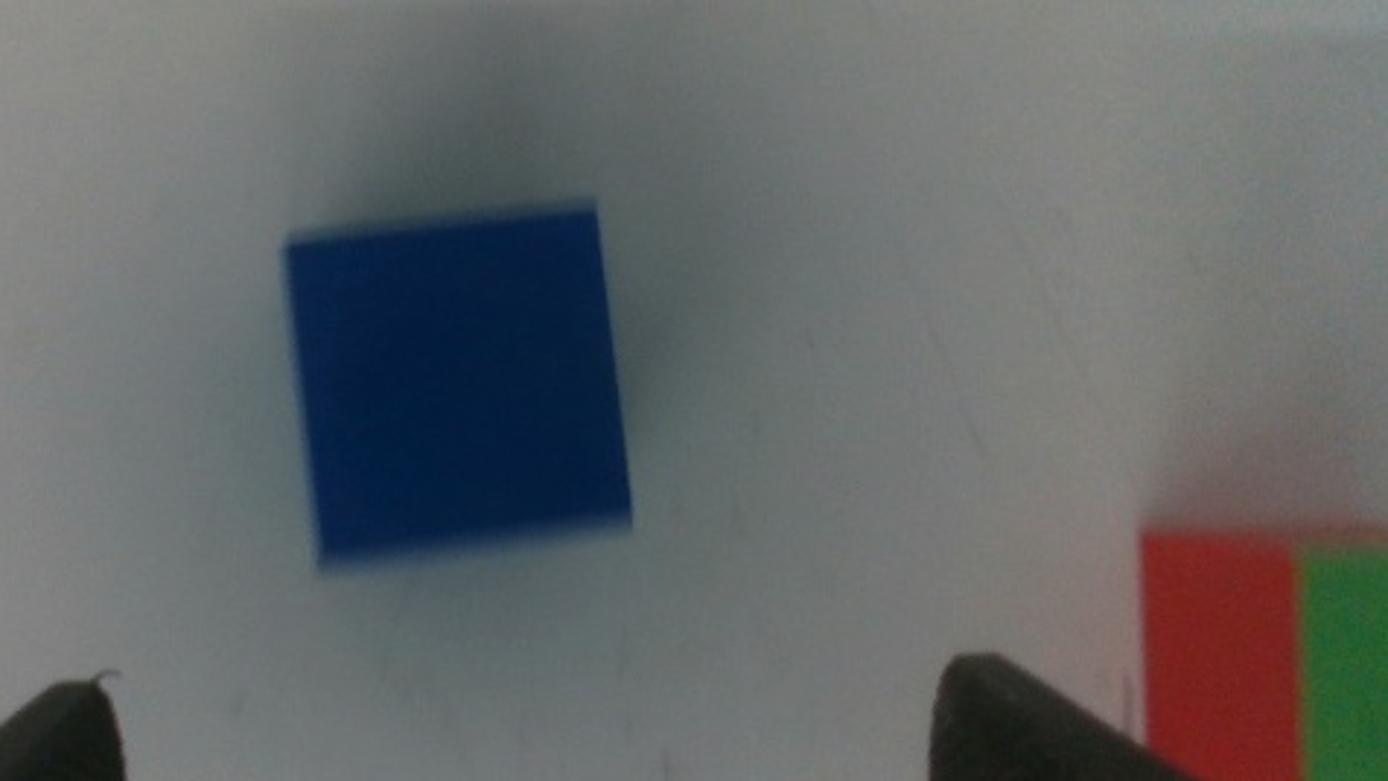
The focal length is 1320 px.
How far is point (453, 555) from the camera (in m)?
0.253
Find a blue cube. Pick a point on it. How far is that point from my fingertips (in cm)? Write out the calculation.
Where the fingertips would meet: pixel (542, 748), depth ≈ 11.9 cm
Blue cube: pixel (456, 383), depth ≈ 20.1 cm
Forward = object depth - fingertip depth = 20.1 - 11.9 = 8.2 cm
Right of the fingertips ≈ -1.1 cm
Down from the fingertips ≈ -3.6 cm
Total distance = sqrt(forward^2 + right^2 + down^2) = sqrt(8.2^2 + (-1.1)^2 + (-3.6)^2) = 9.0 cm
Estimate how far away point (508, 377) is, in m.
0.202
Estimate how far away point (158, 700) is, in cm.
24.8
